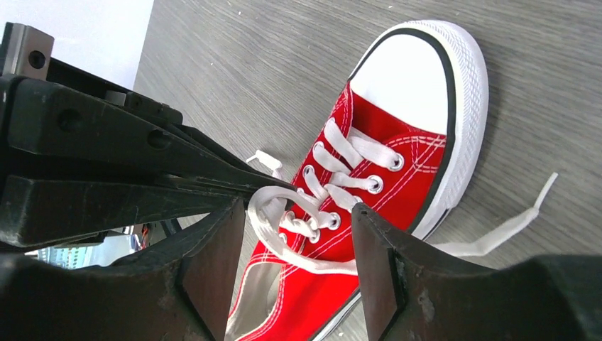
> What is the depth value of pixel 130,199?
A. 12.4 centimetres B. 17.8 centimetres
A. 12.4 centimetres
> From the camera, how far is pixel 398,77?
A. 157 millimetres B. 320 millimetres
A. 157 millimetres
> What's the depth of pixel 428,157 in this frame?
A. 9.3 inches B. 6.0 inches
B. 6.0 inches
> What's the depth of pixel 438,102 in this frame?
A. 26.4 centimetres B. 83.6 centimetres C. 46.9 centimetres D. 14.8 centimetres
D. 14.8 centimetres
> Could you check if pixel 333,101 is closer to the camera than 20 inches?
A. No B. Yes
B. Yes
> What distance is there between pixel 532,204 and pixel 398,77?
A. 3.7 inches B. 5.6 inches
A. 3.7 inches
